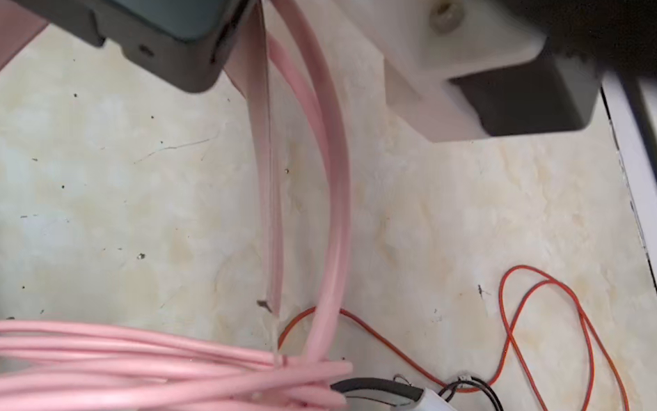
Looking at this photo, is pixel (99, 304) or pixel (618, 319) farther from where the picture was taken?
pixel (618, 319)
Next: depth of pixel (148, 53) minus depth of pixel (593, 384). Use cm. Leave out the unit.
-38.1
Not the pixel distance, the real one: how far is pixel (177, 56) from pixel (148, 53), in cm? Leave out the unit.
0.8
